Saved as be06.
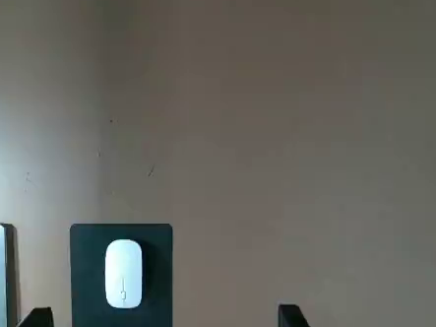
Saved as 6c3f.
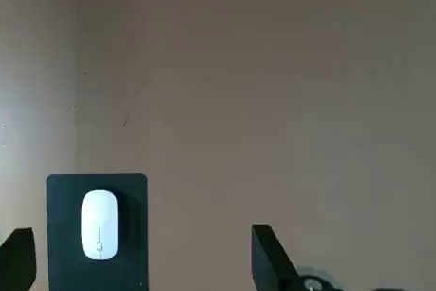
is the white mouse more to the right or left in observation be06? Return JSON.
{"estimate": "left"}
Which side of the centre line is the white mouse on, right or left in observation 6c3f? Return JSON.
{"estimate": "left"}
